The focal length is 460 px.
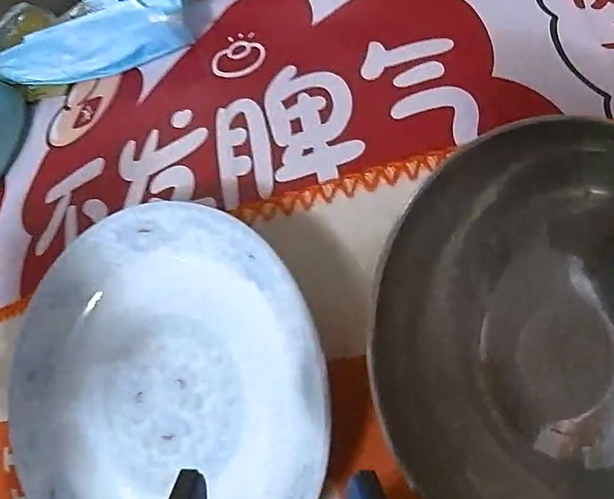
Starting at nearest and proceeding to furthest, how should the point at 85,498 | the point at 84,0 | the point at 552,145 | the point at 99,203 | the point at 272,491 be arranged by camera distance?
the point at 552,145 < the point at 272,491 < the point at 85,498 < the point at 99,203 < the point at 84,0

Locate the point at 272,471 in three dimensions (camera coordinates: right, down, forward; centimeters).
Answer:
(-1.3, 8.5, 15.9)

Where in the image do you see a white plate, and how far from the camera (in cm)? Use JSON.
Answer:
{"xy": [164, 387], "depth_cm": 19.2}

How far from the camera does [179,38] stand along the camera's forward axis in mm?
255

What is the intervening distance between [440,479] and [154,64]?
287 mm

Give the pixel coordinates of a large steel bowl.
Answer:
[580, 343]

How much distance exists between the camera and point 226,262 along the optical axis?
0.18 m

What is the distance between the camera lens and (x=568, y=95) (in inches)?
6.97

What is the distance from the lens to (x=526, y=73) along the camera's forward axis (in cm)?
18.7

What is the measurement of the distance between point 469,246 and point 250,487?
0.12 m

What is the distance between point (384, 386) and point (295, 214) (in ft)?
0.37

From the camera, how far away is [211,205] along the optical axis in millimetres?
221

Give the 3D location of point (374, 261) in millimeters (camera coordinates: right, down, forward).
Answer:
(27, 4, 183)

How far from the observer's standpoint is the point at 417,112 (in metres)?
0.20

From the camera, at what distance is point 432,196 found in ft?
0.37

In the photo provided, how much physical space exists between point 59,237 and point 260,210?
0.14m

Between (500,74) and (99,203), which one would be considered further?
(99,203)

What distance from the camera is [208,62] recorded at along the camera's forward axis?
0.843 ft
